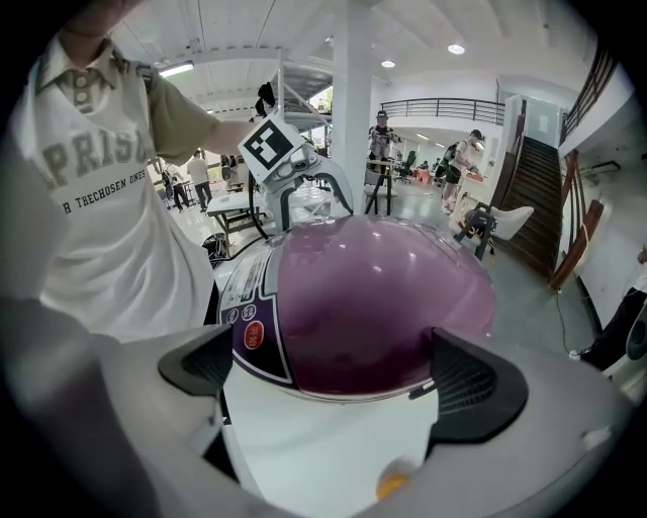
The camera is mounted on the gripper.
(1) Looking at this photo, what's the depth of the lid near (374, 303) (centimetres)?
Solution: I'd estimate 10.8 centimetres.
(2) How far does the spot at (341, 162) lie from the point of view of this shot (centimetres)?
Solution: Maybe 117.0 centimetres.
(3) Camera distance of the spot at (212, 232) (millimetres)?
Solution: Estimated at 2350 millimetres.
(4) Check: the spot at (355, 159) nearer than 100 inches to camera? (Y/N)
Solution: Y
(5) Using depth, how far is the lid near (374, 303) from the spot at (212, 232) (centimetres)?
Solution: Best guess: 312.1 centimetres.
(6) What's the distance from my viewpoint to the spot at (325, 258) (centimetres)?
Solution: The depth is 12.2 centimetres.
